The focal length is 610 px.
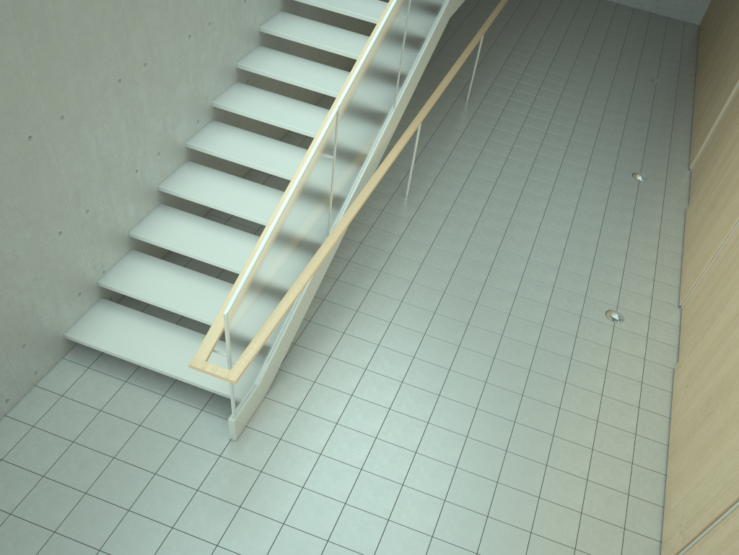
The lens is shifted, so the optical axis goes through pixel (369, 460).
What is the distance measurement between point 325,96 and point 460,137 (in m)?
1.83

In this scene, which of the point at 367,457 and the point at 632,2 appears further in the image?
the point at 632,2

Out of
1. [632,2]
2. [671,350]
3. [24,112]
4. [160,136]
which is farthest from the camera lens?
[632,2]

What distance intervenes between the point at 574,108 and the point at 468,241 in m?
3.92

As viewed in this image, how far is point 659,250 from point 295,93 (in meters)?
4.47

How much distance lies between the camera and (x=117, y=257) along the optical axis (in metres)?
4.97

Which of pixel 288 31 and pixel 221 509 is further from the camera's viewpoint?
pixel 288 31

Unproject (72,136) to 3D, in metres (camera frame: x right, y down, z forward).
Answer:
(-1.97, -2.15, 4.06)

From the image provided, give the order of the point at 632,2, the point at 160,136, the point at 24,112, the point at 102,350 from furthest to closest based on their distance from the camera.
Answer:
the point at 632,2, the point at 160,136, the point at 102,350, the point at 24,112

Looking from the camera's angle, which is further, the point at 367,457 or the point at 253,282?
the point at 367,457

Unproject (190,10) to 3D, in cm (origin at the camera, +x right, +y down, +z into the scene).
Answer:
(-139, -349, 476)

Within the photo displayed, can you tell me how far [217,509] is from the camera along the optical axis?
4144 millimetres

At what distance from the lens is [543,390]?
5.20 meters

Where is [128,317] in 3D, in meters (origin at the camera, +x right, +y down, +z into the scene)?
(-1.91, -1.14, 4.86)

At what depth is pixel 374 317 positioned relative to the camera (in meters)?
5.48

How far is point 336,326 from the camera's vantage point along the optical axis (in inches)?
211

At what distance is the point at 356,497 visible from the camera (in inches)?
171

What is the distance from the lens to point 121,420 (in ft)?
14.7

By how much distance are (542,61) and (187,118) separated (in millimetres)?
6778

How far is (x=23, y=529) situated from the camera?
12.7 feet

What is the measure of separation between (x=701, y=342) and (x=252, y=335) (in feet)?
12.1

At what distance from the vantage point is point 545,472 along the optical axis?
469 cm

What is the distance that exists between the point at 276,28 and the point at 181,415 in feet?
13.1
